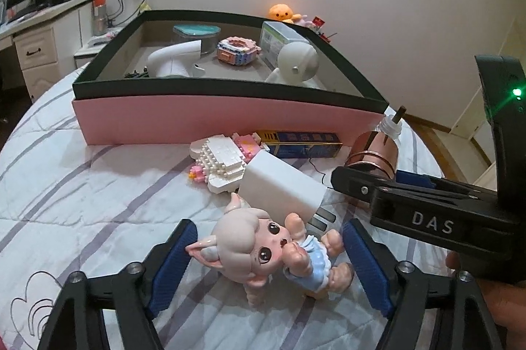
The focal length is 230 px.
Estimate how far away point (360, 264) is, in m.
0.086
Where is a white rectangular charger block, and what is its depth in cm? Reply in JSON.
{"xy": [284, 188], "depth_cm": 12.8}
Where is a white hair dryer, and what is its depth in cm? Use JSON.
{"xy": [175, 61], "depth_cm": 17.3}
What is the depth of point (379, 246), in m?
0.083
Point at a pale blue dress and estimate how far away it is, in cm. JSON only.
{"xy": [316, 263], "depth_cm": 10.1}
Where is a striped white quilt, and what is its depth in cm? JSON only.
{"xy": [91, 199], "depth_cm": 11.9}
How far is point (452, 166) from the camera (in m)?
1.796
